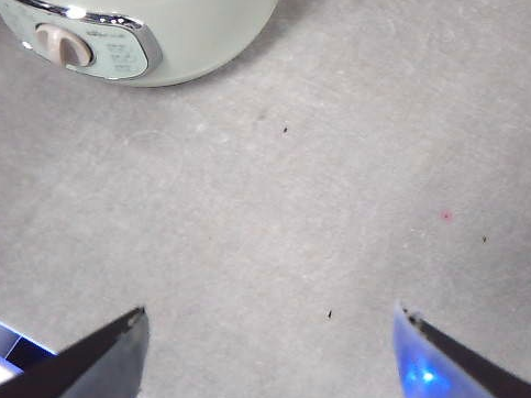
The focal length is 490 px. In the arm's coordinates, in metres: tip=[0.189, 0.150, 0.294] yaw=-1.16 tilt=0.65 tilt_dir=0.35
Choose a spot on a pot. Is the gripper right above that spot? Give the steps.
Pot: at (192, 30)
Spot straight below the gripper: (258, 360)
Error right in the image ≈ -0.055 m
Error up in the image ≈ 0.230 m
Image right, in the arm's axes = (cos(yaw), sin(yaw)) = (cos(-1.16), sin(-1.16)) = (0.399, -0.917)
Image up, in the arm's axes = (-sin(yaw), cos(yaw)) = (0.917, 0.399)
Move = error right × image right + error up × image up = -0.055 × (0.399, -0.917) + 0.230 × (0.917, 0.399) = (0.189, 0.142) m
New position = tip + move = (0.189, 0.150) + (0.189, 0.142) = (0.378, 0.292) m
Length of the move = √(0.189² + 0.142²) = 0.236 m
Lined up (within 0.02 m)? 0.236 ≥ 0.02, so no
